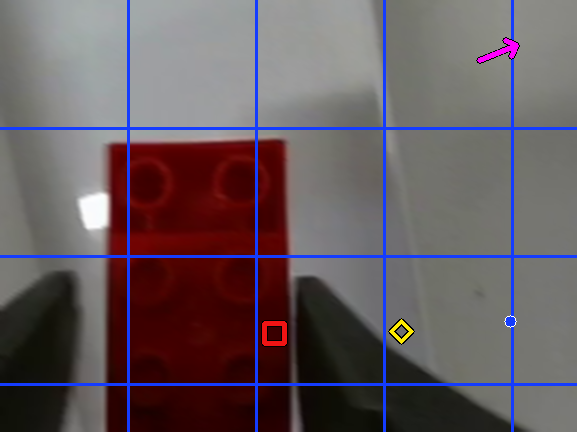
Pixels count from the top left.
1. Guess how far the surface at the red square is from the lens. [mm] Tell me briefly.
Looks like 133 mm.
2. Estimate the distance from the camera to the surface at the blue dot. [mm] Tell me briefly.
Its depth is about 211 mm.
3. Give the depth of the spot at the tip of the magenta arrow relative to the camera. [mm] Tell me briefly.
Roughly 203 mm from the viewpoint.
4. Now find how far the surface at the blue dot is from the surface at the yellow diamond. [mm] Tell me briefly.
26 mm or so.
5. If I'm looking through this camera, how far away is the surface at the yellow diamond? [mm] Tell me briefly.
About 212 mm from the camera.
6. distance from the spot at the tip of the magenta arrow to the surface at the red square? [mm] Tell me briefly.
Somewhere around 108 mm.
